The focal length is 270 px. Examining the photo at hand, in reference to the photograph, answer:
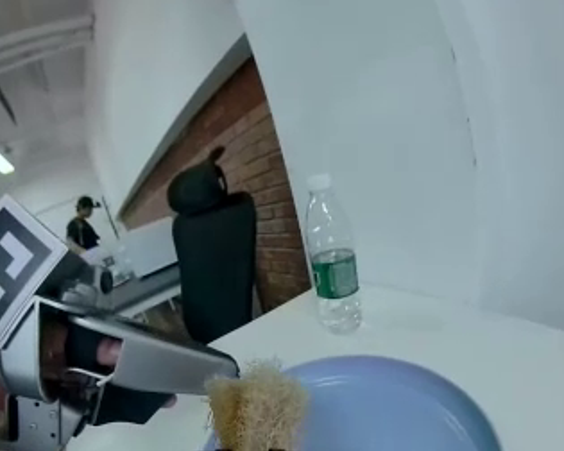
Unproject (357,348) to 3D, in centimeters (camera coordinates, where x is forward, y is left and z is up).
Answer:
(34.5, -10.9, -16.4)

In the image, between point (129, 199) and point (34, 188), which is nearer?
point (129, 199)

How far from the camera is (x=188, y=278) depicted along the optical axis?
0.978m

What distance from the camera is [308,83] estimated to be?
54.6cm

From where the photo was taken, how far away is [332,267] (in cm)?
36.7

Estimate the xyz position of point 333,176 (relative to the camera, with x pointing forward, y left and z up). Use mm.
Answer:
(565, -103, 100)

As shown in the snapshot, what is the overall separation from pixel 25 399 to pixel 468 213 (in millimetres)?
516

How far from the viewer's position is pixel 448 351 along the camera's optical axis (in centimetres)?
28.9

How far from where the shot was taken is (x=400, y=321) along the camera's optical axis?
38.6 centimetres

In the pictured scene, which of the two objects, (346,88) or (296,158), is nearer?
(346,88)

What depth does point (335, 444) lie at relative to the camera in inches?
7.69

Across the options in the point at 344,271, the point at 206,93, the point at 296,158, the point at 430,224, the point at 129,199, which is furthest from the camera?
the point at 129,199

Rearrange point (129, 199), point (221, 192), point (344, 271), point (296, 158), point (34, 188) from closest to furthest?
1. point (344, 271)
2. point (296, 158)
3. point (221, 192)
4. point (129, 199)
5. point (34, 188)

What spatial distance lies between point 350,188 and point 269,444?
0.505 m

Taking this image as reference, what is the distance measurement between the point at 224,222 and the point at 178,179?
301mm

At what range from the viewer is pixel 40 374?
92 mm

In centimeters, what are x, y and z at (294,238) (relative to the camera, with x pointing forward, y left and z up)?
(106.4, -4.9, -5.0)

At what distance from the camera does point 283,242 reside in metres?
1.118

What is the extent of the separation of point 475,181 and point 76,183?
5113 mm

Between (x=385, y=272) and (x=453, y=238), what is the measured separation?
0.154 m

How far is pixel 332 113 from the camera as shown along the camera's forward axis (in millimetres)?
526

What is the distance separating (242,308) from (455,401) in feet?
2.054
